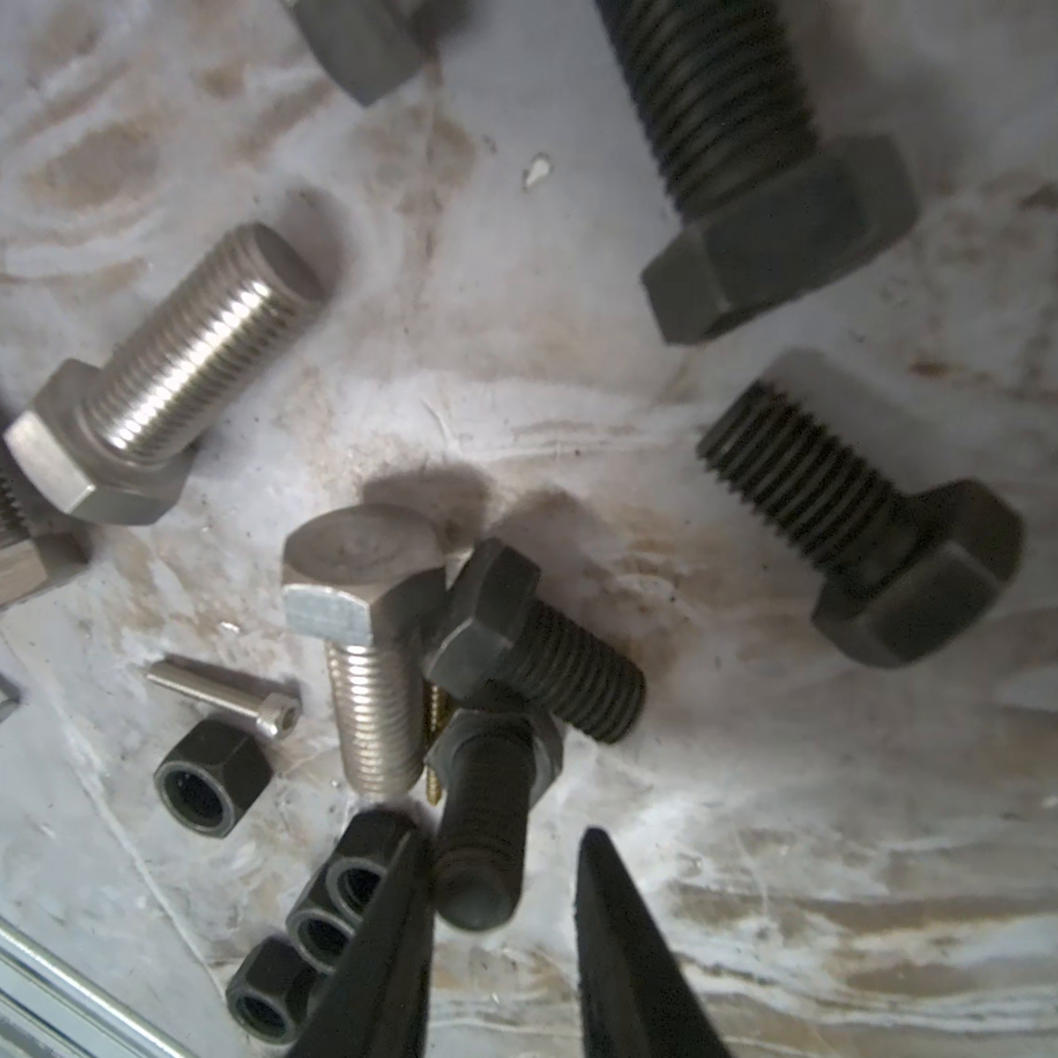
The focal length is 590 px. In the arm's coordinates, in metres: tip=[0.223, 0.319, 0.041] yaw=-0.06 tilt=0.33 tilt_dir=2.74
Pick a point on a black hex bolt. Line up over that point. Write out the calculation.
Black hex bolt: pixel (916, 560)
Going straight down, the gripper lands at: (500, 865)
Offset right in the image ~ 0.047 m
Offset up in the image ~ 0.054 m
Image right, in the arm's axes = (cos(yaw), sin(yaw)) = (cos(-0.06), sin(-0.06)) = (0.998, -0.060)
Image up, in the arm's axes = (-sin(yaw), cos(yaw)) = (0.060, 0.998)
Move = offset right * image right + offset up * image up = 0.047 * (0.998, -0.060) + 0.054 * (0.060, 0.998) = (0.050, 0.051) m
New position = tip + move = (0.223, 0.319) + (0.050, 0.051) = (0.273, 0.370) m
Length of the move = sqrt(0.050**2 + 0.051**2) = 0.071 m
Lined up before moving (within 0.02 m)? 0.071 >= 0.02, so no
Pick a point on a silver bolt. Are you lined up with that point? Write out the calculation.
Silver bolt: pixel (275, 711)
Going straight down, the gripper lands at: (500, 865)
Offset right in the image ~ -0.054 m
Offset up in the image ~ 0.004 m
Image right, in the arm's axes = (cos(yaw), sin(yaw)) = (cos(-0.06), sin(-0.06)) = (0.998, -0.060)
Image up, in the arm's axes = (-sin(yaw), cos(yaw)) = (0.060, 0.998)
Move = offset right * image right + offset up * image up = -0.054 * (0.998, -0.060) + 0.004 * (0.060, 0.998) = (-0.054, 0.007) m
New position = tip + move = (0.223, 0.319) + (-0.054, 0.007) = (0.169, 0.326) m
Length of the move = sqrt((-0.054)**2 + 0.007**2) = 0.054 m
Lined up (within 0.02 m)? 0.054 >= 0.02, so no
